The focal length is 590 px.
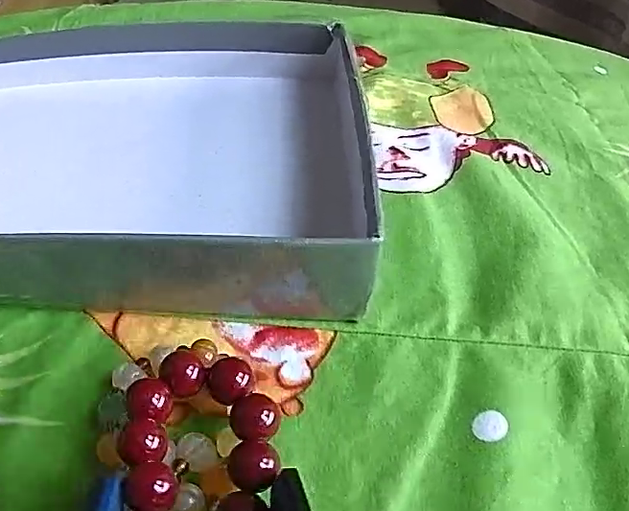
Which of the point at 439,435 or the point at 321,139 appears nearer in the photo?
the point at 439,435

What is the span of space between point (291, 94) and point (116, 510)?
0.220 m

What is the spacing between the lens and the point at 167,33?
282 millimetres

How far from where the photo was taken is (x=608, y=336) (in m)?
0.181

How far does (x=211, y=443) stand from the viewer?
0.451ft

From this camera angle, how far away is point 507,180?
0.244 meters

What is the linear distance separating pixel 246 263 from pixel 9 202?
4.49 inches

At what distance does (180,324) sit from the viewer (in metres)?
0.172

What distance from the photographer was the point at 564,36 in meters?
0.686

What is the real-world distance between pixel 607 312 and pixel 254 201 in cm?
13.2

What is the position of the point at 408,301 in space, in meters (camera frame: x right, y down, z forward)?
(0.030, 0.014, 0.185)

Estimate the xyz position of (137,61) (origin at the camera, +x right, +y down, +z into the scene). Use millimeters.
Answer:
(-87, -103, 286)

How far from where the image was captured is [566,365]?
0.560 ft

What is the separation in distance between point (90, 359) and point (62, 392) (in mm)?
14

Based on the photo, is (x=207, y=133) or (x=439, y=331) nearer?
(x=439, y=331)

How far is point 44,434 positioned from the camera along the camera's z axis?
0.456 ft

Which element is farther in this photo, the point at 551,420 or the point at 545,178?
the point at 545,178

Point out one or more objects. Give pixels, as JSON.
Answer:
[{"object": "dark red bead bracelet", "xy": [189, 467]}]
